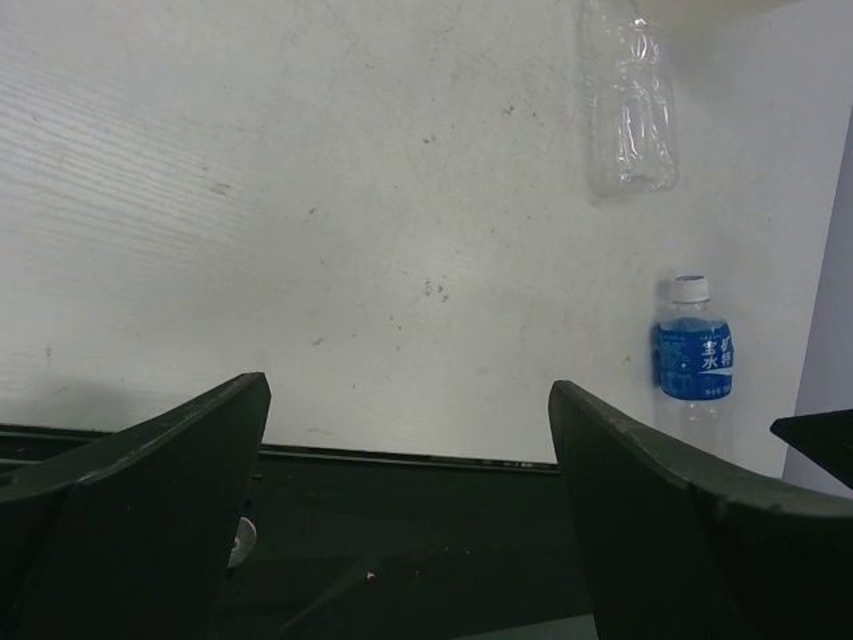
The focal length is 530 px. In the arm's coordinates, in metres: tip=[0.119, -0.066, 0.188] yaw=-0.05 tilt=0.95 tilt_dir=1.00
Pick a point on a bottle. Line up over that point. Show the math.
Bottle: at (695, 336)
Spot straight below the gripper: (235, 327)
Gap right in the image: about 0.408 m
Gap up in the image: about -0.026 m
Image right, in the arm's axes = (cos(yaw), sin(yaw)) = (cos(-0.05), sin(-0.05)) = (0.999, -0.050)
Image up, in the arm's axes = (-sin(yaw), cos(yaw)) = (0.050, 0.999)
Move = gap right * image right + gap up * image up = 0.408 * (0.999, -0.050) + (-0.026) * (0.050, 0.999) = (0.406, -0.046) m
Target = tip + move = (0.119, -0.066) + (0.406, -0.046) = (0.525, -0.112) m
Distance to move = sqrt(0.406^2 + (-0.046)^2) = 0.409 m
Already lined up (within 0.02 m)? 0.409 >= 0.02, so no
